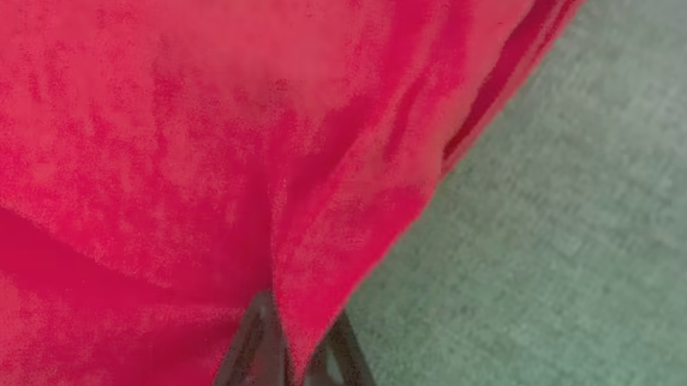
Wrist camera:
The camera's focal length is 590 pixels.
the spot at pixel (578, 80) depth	91 millimeters.
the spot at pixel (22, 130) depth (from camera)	88 millimeters.
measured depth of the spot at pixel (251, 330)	82 millimeters.
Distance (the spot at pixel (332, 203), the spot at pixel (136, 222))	31 millimeters.
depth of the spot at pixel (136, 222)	88 millimeters.
